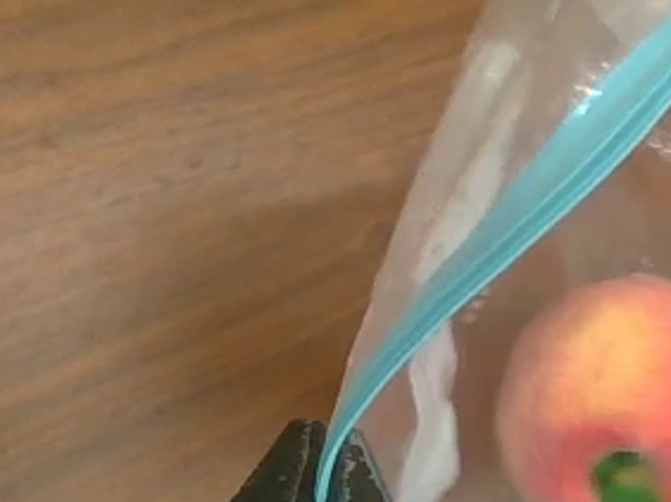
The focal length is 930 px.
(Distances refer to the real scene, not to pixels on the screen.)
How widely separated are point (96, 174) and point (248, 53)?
0.075 m

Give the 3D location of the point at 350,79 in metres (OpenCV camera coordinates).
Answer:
(0.006, -0.068, 0.371)

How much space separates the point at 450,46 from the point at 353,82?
50 millimetres

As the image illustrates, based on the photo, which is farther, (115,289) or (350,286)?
(350,286)

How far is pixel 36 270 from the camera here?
316 mm

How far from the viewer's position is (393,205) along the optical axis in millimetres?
371

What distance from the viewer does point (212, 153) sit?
34.5 cm

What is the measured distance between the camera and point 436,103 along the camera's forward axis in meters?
0.385

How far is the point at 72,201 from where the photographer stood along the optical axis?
0.324 meters

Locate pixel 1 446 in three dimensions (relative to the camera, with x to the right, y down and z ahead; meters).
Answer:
(-0.109, 0.064, 0.304)

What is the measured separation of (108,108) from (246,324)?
3.58 inches

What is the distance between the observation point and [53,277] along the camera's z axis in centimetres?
31.8

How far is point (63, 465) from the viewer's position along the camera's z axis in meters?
0.310

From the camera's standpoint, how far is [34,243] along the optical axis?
31.7cm

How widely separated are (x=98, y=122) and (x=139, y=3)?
0.048 metres

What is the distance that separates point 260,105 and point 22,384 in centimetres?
13.2

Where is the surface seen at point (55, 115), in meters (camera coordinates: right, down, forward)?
(-0.096, -0.046, 0.326)

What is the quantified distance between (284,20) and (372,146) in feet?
0.194

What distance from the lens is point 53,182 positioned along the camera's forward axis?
1.057ft
